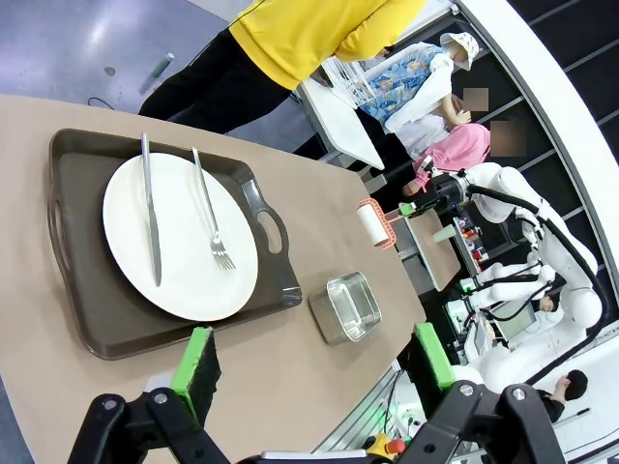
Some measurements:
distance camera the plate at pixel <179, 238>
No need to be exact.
About 46cm.
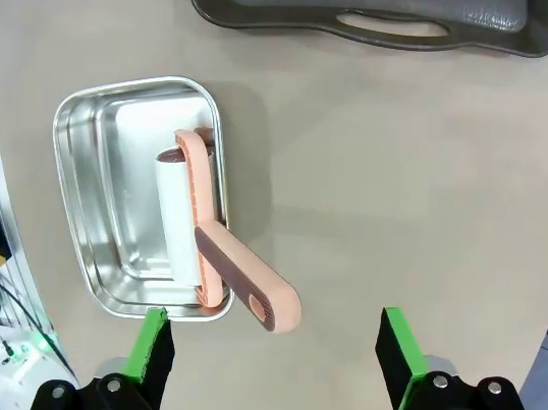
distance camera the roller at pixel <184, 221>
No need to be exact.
About 26cm.
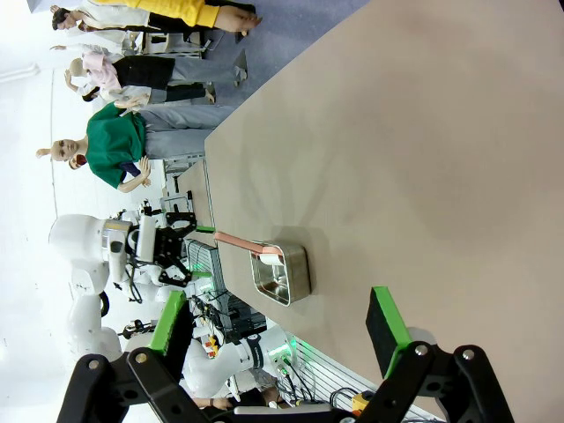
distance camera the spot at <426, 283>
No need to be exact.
About 38cm.
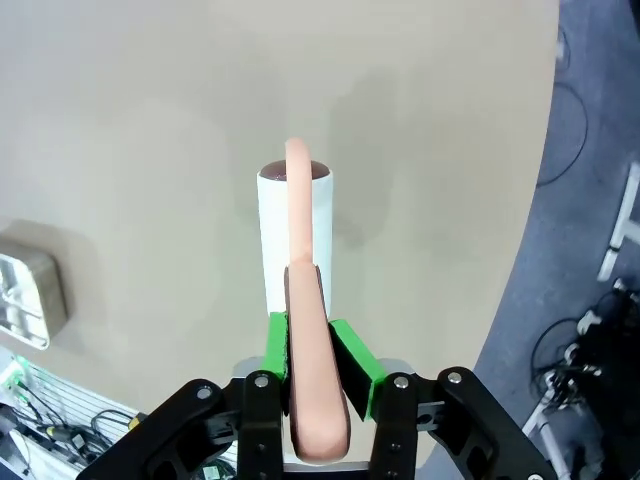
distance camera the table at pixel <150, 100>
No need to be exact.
About 30cm.
